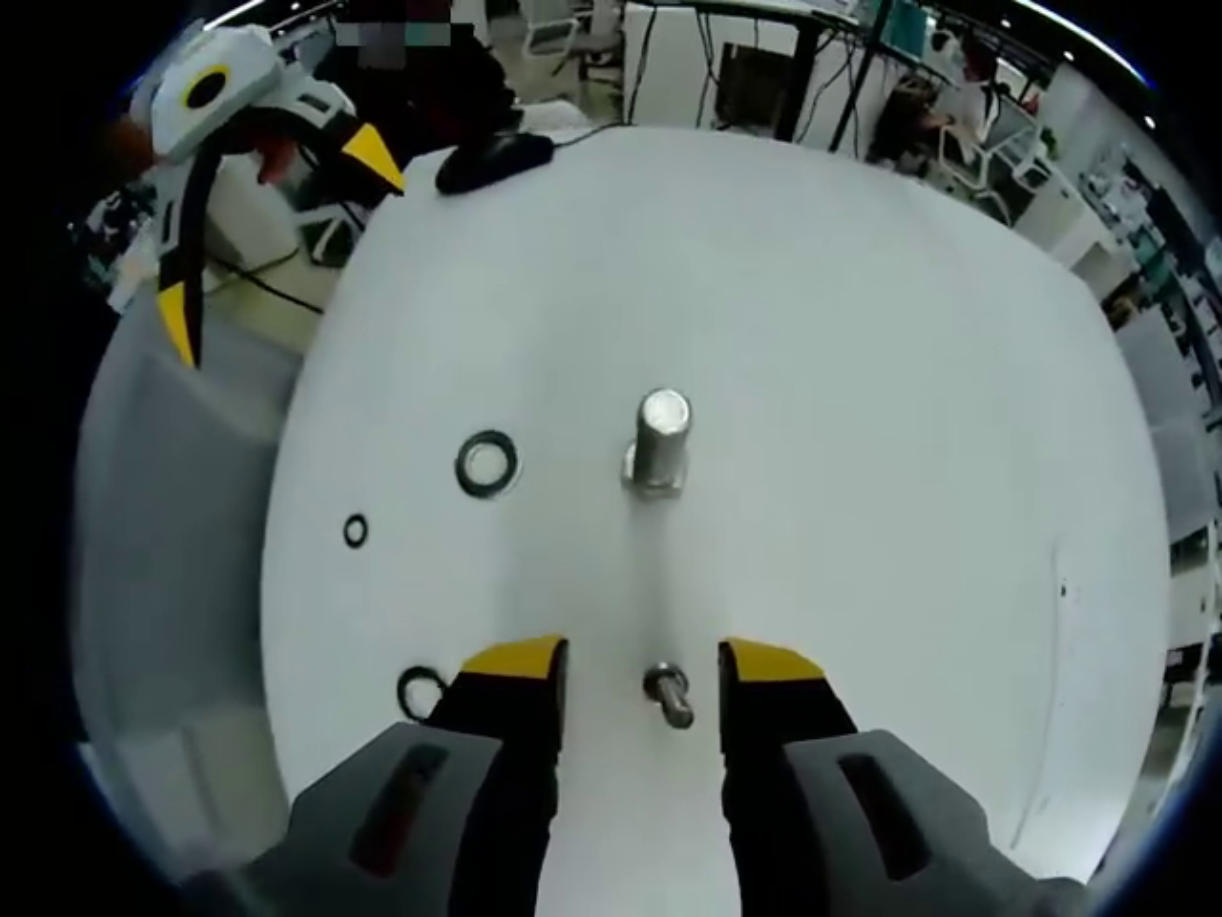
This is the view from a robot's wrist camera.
Is the small washer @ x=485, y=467 too big across to fit between gripper fingers set to 3 in?
A. No B. Yes

A. No

Which way, up or down in the image, would the mouse have to slide to end up at the small washer?
A. down B. up

A. down

